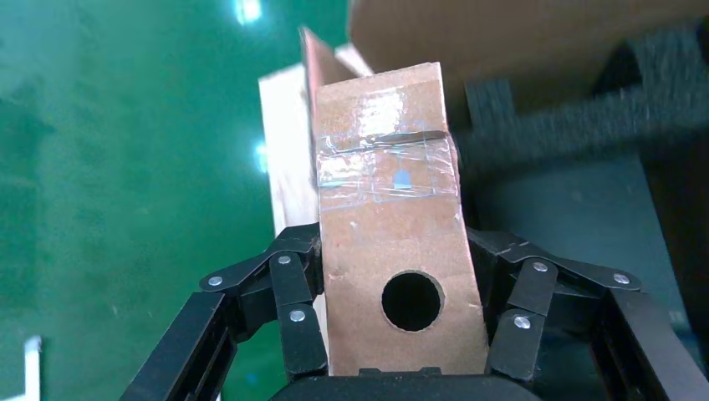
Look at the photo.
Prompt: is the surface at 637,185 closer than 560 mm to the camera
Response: yes

